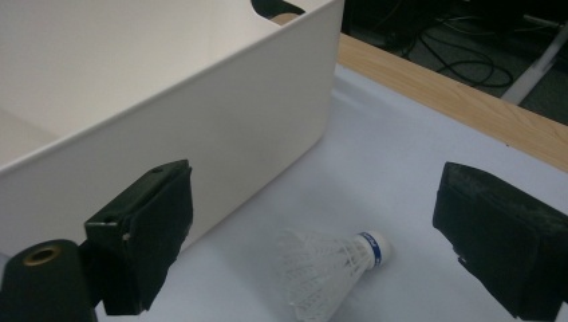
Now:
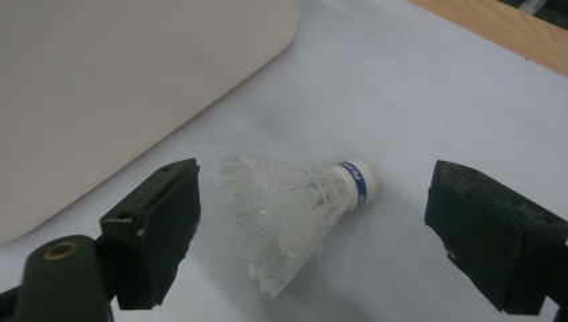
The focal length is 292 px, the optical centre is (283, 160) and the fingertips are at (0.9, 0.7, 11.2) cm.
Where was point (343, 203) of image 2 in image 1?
[364, 264]
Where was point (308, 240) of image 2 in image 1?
[339, 292]
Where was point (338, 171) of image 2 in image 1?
[359, 239]
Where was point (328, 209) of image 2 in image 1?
[353, 268]
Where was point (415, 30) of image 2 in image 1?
[416, 122]
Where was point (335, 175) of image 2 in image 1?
[357, 242]
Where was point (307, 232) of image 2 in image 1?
[339, 285]
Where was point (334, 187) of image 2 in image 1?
[357, 251]
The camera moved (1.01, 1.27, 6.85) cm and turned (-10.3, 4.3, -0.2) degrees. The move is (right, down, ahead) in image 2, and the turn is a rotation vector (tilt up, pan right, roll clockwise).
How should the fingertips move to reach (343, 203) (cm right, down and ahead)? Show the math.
Match in image 1: (364, 264)
Lens distortion: small
Without the rotation = (364, 264) rotated by (10.3, -4.3, 0.2) degrees = (337, 207)
Shift in x = 337 - 343 = -6 px, too small to triangulate
Depth ≈ 14.3 cm
Right of the camera = (x - centre x) · depth / focal length = (343 - 283) · 14.3 / 292 = 2.9 cm
Down from the camera = (y - centre y) · depth / focal length = (203 - 160) · 14.3 / 292 = 2.1 cm
Offset = (right, down, depth) - fingertips = (2.9, 2.1, 14.3) - (0.9, 0.7, 11.2) = (2.0, 1.4, 3.1) cm
If I closed now, would that point be between the fingertips? no
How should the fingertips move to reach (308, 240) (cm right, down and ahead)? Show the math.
Match in image 1: (339, 292)
Lens distortion: small, but the shift is too small to rely on once the turn is undone
Depth ≈ 12.1 cm
Right of the camera = (x - centre x) · depth / focal length = (308 - 283) · 12.1 / 292 = 1.0 cm
Down from the camera = (y - centre y) · depth / focal length = (240 - 160) · 12.1 / 292 = 3.3 cm
Offset = (right, down, depth) - fingertips = (1.0, 3.3, 12.1) - (0.9, 0.7, 11.2) = (0.1, 2.6, 0.9) cm
If I closed now, would that point be between the fingertips? no
